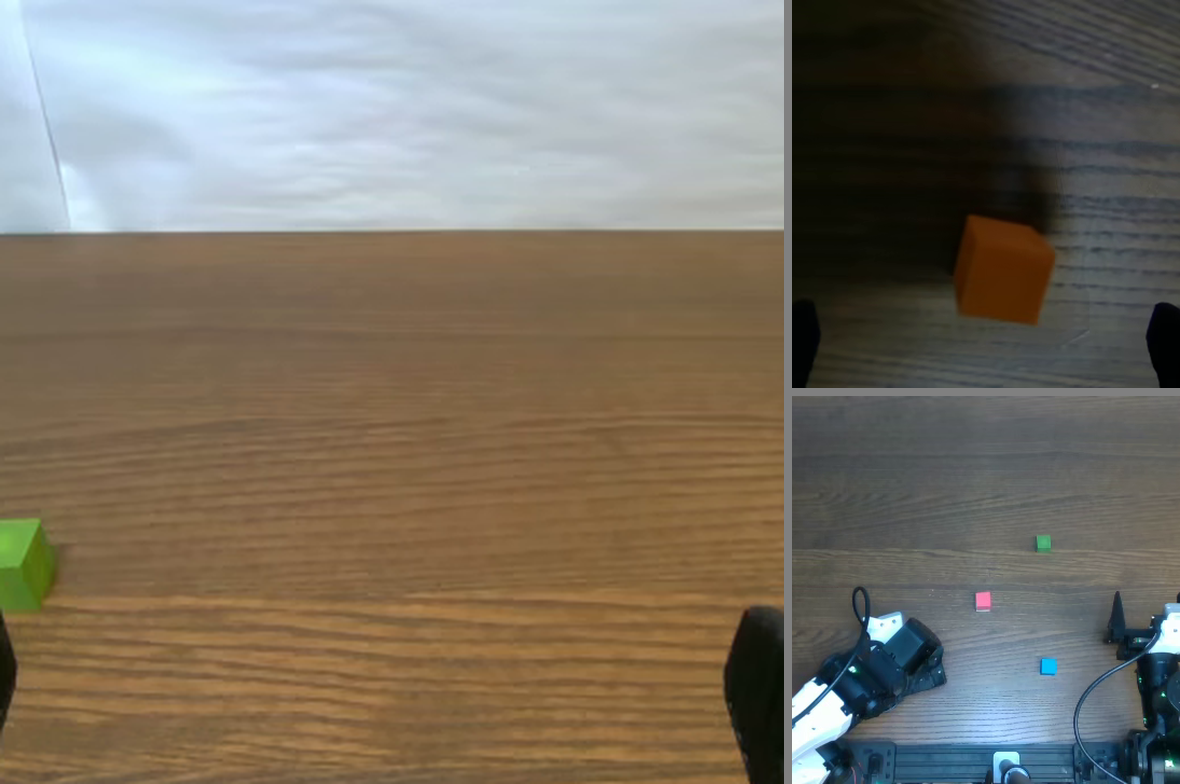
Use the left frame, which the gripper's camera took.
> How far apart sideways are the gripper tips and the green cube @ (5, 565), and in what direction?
left 142 millimeters
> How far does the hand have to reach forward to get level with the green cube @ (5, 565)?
~150 millimeters
